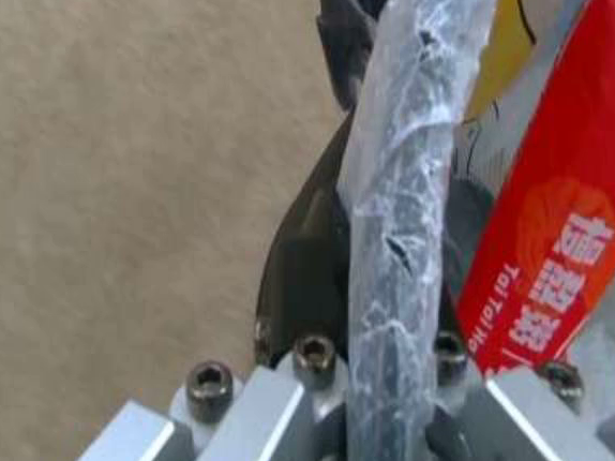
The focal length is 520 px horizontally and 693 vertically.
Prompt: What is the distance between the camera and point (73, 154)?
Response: 42.1cm

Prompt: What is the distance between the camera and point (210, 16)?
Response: 49.4cm

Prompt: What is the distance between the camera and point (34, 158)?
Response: 40.8cm

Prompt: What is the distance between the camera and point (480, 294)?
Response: 18.1cm

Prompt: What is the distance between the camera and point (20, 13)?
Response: 43.9cm

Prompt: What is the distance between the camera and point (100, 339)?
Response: 38.7cm

